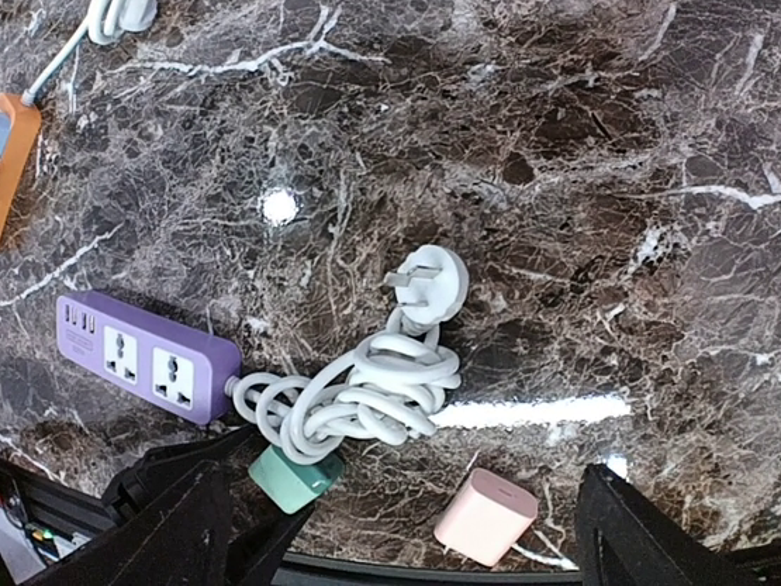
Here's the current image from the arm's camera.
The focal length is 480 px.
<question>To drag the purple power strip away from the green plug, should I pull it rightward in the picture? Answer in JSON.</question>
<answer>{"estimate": "no"}</answer>
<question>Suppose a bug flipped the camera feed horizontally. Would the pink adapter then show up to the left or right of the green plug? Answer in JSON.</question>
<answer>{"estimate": "left"}</answer>
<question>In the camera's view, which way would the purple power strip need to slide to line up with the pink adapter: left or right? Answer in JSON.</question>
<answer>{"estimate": "right"}</answer>
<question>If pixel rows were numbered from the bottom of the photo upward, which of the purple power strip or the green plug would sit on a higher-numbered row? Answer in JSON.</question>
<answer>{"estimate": "the purple power strip"}</answer>
